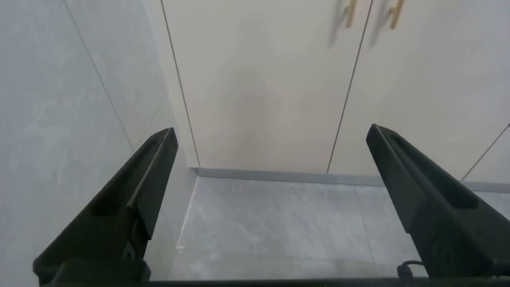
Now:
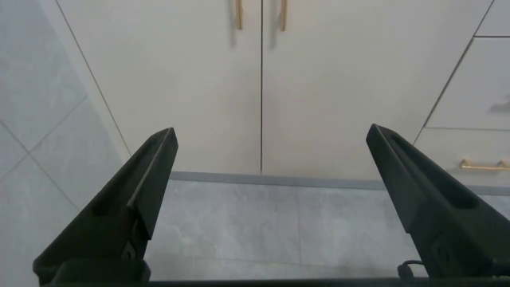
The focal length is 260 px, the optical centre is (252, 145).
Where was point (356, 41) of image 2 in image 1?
[460, 39]
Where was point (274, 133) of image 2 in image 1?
[351, 131]
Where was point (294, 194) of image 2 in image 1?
[353, 192]
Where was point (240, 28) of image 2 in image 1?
[348, 26]
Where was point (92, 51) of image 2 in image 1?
[185, 45]
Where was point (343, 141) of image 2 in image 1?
[418, 140]
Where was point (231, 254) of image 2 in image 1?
[301, 253]
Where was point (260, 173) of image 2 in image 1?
[326, 172]
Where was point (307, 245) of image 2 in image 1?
[375, 244]
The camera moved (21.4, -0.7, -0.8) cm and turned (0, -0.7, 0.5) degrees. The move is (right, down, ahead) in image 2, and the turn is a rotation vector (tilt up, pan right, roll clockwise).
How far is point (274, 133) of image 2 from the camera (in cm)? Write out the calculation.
In image 1: (351, 131)
Lens distortion: small
With the camera's turn undone = (351, 131) rotated by (0, 0.7, -0.5) degrees = (355, 130)
Parallax in x = 355 - 274 = 81 px
Pixels from centre = 355 - 252 = 103 px
Depth = (focal length * move right - pixels from centre * move ahead) / parallax = (260 * 21.4 - 103 * (-0.8)) / 81 = (5564 - (-82.4)) / 81 = 5646.4 / 81 = 69.7 cm
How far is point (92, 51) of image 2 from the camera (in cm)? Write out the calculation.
In image 1: (185, 45)
Lens distortion: small
With the camera's turn undone = (185, 45) rotated by (0, 0.7, -0.5) degrees = (188, 46)
Parallax in x = 188 - 92 = 96 px
Pixels from centre = 188 - 252 = -64 px
Depth = (focal length * move right - pixels from centre * move ahead) / parallax = (260 * 21.4 - (-64) * (-0.8)) / 96 = (5564 - 51.2) / 96 = 5512.8 / 96 = 57.4 cm
